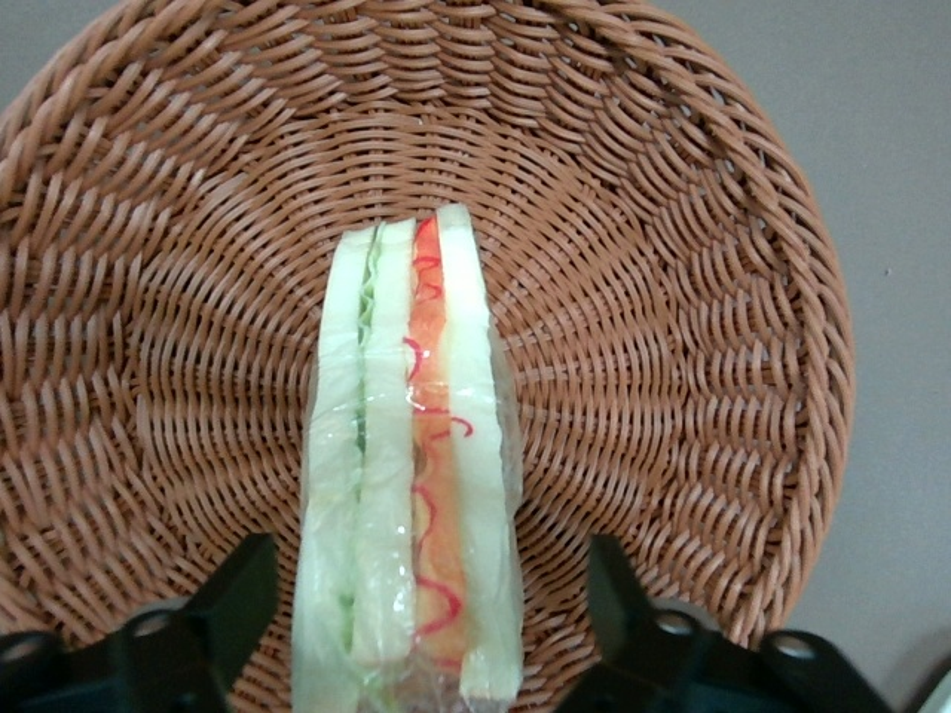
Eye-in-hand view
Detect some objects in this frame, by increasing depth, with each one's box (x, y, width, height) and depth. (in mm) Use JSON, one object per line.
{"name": "wrapped sandwich", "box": [291, 205, 232, 508], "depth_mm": 121}
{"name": "brown wicker basket", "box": [0, 0, 853, 710], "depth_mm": 209}

